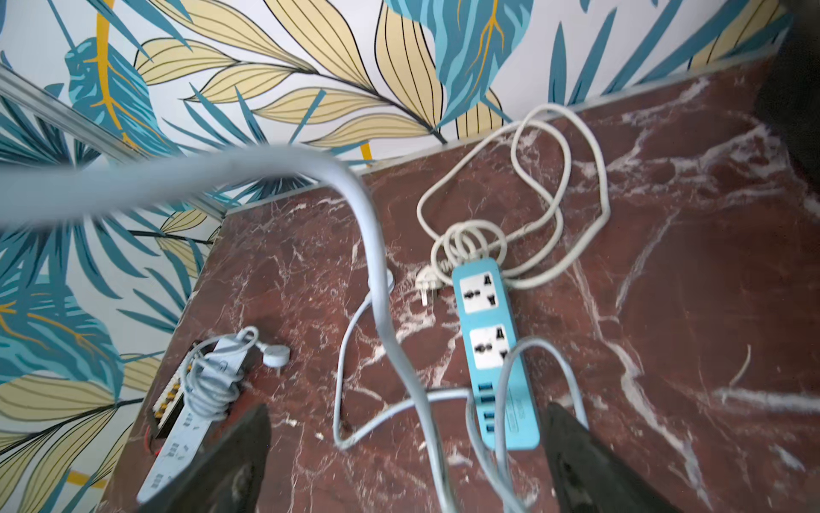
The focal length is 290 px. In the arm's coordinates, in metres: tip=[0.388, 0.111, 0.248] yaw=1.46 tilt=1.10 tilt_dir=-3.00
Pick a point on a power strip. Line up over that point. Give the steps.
Power strip: pixel (485, 312)
Spot straight below the gripper: (505, 440)
Gap right in the picture ≈ 0.000 m
Gap up in the picture ≈ 0.101 m
Picture right, in the arm's axes = (cos(yaw), sin(yaw)) = (cos(1.46), sin(1.46)) = (0.111, 0.994)
Picture up, in the arm's axes = (-sin(yaw), cos(yaw)) = (-0.994, 0.111)
Move = gap right * picture right + gap up * picture up = 0.000 * (0.111, 0.994) + 0.101 * (-0.994, 0.111) = (-0.100, 0.011) m
New position = tip + move = (0.388, 0.111) + (-0.100, 0.011) = (0.288, 0.122) m
Distance to move = sqrt((-0.100)^2 + 0.011^2) = 0.101 m
Lined up already (within 0.02 m)? 0.101 >= 0.02, so no
